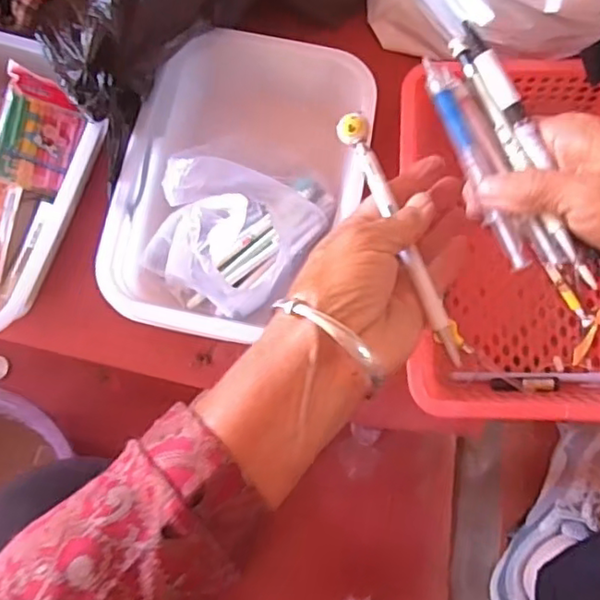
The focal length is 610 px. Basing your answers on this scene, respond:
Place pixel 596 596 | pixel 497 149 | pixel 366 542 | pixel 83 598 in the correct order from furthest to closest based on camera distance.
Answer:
pixel 366 542, pixel 596 596, pixel 497 149, pixel 83 598

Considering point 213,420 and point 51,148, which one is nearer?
point 213,420

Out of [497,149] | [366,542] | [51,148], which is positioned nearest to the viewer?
[497,149]

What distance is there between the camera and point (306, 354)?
270mm

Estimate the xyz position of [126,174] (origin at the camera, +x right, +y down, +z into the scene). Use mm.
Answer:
(-158, -116, 549)

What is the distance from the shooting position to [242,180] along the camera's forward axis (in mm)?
506

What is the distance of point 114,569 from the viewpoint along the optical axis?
247 mm

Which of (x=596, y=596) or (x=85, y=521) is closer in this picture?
(x=85, y=521)

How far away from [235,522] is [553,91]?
51.5cm

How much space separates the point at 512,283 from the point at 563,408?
0.455 feet

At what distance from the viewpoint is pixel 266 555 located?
72.1 cm

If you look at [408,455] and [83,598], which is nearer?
[83,598]

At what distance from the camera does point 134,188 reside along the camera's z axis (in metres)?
0.550

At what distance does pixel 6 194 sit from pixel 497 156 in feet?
1.565

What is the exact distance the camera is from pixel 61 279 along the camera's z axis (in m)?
0.623

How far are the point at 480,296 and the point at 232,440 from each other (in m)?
0.394

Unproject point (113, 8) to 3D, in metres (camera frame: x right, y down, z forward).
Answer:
(-0.154, -0.240, 0.479)

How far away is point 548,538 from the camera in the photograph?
63.6 cm

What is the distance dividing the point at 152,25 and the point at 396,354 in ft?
1.241

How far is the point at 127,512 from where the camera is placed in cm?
25.4

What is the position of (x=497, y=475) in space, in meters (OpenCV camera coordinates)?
(0.226, 0.199, 0.729)

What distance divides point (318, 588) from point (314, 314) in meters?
0.539

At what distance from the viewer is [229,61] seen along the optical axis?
1.955ft
